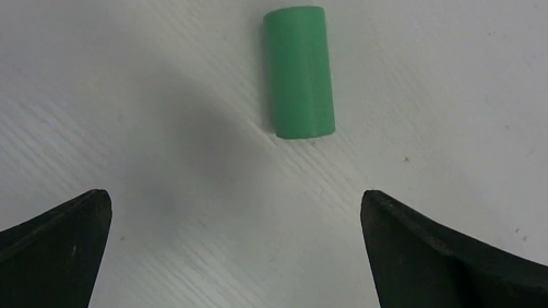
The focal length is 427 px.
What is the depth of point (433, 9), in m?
0.224
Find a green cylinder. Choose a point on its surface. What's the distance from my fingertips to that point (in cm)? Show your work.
Where the fingertips would meet: at (231, 220), depth ≈ 14.8 cm
Green cylinder: at (297, 71), depth ≈ 19.3 cm
Forward = object depth − fingertip depth = 19.3 − 14.8 = 4.5 cm
Right of the fingertips ≈ 2.8 cm
Down from the fingertips ≈ -6.0 cm
Straight-line distance = √(forward² + right² + down²) = √(4.5² + 2.8² + (-6.0)²) = 8.0 cm
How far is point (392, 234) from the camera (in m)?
0.117
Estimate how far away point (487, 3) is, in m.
0.229
